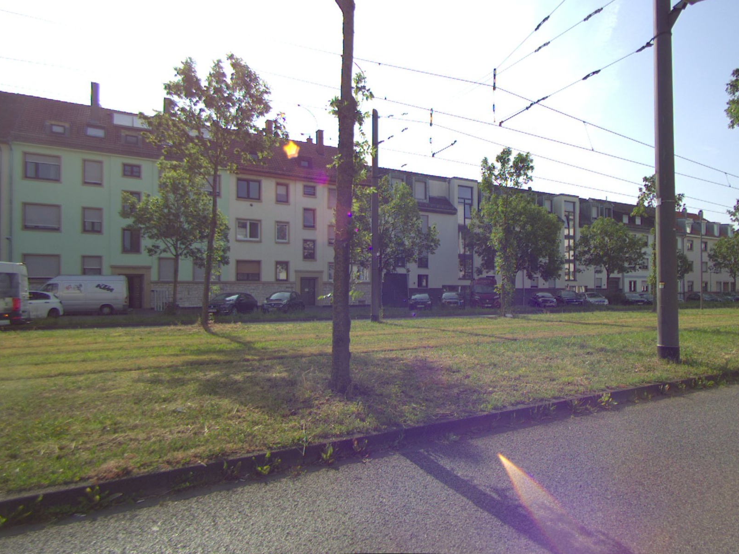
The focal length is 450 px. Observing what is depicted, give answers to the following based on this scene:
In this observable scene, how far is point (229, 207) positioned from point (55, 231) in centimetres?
1118

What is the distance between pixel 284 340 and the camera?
1061cm

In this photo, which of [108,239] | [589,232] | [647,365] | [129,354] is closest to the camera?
[647,365]

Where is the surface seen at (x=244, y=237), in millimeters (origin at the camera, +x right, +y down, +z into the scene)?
(-9776, -3012, 36347)

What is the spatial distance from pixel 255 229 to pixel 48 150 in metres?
15.8

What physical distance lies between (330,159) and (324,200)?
3474cm

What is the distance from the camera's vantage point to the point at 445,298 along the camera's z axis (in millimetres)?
32495

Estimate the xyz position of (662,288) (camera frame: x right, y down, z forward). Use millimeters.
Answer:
(5184, 190, 7787)

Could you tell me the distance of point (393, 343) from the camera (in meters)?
9.89

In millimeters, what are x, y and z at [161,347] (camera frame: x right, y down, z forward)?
(-4261, 1405, 9589)

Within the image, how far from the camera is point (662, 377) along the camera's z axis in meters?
6.29

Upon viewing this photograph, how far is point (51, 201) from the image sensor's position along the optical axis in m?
30.8

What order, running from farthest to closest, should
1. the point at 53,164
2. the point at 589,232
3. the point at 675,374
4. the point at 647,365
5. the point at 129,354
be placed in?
the point at 589,232, the point at 53,164, the point at 129,354, the point at 647,365, the point at 675,374

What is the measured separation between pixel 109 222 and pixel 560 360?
3286 centimetres

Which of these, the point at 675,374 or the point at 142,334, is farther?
the point at 142,334

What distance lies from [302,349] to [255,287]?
28.8 m

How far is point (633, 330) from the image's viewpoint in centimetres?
1236

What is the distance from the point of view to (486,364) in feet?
23.9

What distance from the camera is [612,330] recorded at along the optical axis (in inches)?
488

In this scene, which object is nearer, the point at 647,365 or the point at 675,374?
the point at 675,374

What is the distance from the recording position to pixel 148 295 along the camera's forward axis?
33.2 meters

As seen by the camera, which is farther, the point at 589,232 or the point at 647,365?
the point at 589,232

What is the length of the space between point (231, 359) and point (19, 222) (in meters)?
30.1
